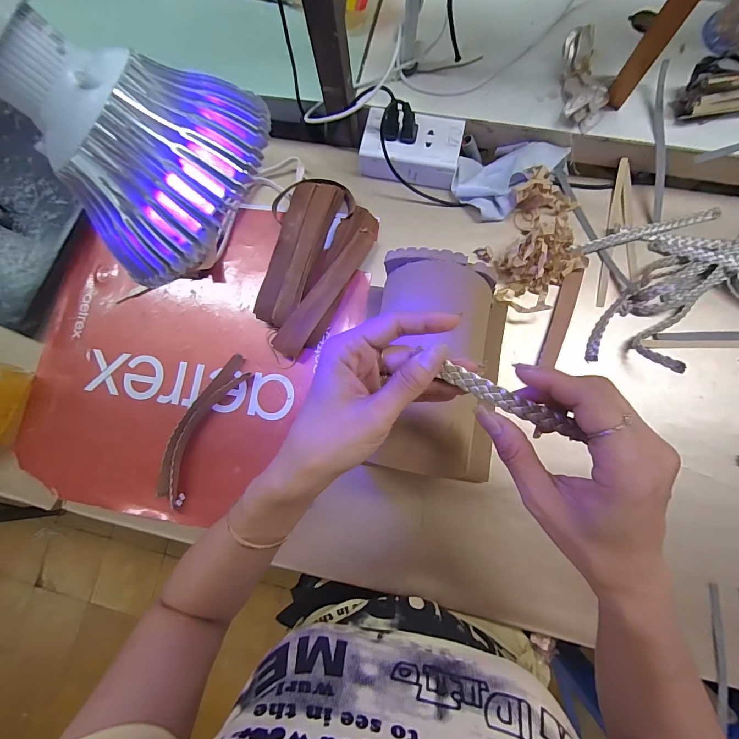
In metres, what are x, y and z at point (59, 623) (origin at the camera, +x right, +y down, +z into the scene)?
(-0.966, 0.790, 1.077)

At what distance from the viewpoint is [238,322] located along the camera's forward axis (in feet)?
1.44

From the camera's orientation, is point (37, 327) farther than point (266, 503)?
Yes

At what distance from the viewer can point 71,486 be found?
0.42m

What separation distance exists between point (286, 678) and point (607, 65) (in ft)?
2.32

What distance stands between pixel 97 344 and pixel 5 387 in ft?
0.35

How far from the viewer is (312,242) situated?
0.41 meters

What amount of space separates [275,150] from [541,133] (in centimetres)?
33.8

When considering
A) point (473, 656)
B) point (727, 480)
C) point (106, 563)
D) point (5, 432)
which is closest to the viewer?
point (473, 656)

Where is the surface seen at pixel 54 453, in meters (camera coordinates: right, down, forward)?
(-0.391, 0.104, 0.430)

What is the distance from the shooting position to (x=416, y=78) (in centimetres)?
43.7

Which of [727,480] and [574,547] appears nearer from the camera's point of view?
[574,547]

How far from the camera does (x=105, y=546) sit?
1.11 metres

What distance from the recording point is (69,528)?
109.5cm

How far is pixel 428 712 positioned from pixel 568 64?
2.070ft

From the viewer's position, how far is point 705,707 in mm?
232

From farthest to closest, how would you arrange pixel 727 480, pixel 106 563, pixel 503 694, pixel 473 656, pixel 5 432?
pixel 106 563
pixel 5 432
pixel 727 480
pixel 473 656
pixel 503 694

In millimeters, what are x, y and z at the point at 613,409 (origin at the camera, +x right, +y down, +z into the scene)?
(122, 20, 173)

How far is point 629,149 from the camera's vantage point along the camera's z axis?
1.361 ft

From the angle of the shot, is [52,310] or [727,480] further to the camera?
[52,310]

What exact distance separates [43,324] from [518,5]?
29.71 inches

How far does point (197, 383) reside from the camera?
0.43 meters

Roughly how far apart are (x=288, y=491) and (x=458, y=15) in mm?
619
